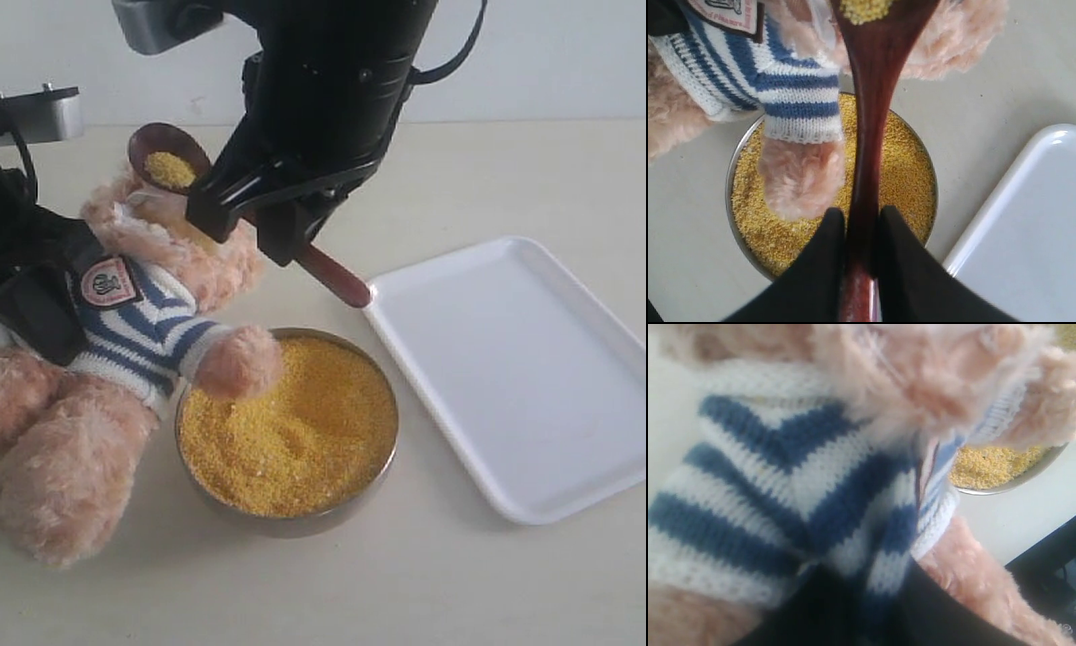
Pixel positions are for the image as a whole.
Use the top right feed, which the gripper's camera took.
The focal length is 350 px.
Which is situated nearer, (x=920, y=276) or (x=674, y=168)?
(x=920, y=276)

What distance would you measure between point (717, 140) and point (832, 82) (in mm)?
176

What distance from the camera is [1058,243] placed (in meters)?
0.310

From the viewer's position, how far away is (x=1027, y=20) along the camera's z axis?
28.7 cm

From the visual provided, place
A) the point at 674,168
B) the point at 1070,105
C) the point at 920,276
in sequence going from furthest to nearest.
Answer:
the point at 674,168 → the point at 1070,105 → the point at 920,276

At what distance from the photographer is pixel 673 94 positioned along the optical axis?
17.0 cm

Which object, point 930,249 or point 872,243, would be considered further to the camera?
point 930,249

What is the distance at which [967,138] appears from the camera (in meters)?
0.303

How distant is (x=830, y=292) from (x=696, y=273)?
31.8 cm

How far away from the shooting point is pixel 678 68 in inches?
6.56

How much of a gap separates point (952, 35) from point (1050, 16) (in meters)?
0.191

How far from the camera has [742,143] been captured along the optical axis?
253mm

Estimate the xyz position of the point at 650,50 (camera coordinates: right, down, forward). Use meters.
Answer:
(-0.099, -0.052, 0.164)

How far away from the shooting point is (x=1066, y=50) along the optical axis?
0.288m

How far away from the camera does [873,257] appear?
109 millimetres

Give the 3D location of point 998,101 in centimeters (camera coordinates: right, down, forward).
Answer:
(11.5, -5.0, 29.7)

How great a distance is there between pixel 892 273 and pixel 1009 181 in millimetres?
242

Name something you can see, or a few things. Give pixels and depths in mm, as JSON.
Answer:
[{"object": "tray", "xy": [1033, 231], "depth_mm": 310}, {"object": "spoon", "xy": [876, 94], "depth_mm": 102}, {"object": "bear", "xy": [798, 94], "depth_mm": 176}]
